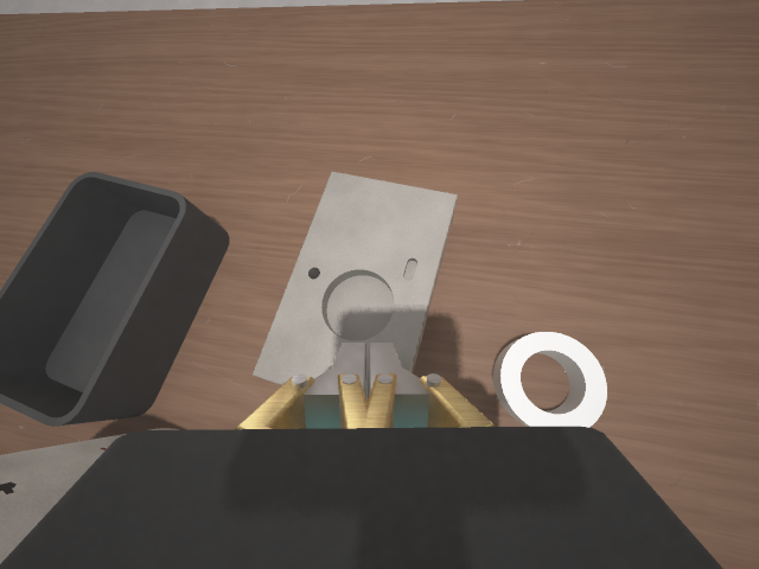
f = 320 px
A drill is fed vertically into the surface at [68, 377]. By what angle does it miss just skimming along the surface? About 89 degrees.
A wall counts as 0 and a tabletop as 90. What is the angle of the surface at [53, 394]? About 0 degrees.
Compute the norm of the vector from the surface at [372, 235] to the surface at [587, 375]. About 13.6 cm.
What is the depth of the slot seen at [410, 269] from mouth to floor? About 0.4 cm.
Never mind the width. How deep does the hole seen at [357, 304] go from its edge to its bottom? About 1.0 cm.
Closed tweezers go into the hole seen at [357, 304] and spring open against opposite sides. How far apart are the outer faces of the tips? About 4.0 cm.
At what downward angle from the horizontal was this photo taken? About 71 degrees.
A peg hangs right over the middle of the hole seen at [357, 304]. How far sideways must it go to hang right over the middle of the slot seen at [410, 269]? About 3.5 cm.
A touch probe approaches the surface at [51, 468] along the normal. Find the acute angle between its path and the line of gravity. About 90 degrees.
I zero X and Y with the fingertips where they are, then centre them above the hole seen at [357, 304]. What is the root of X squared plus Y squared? About 3.5 cm.
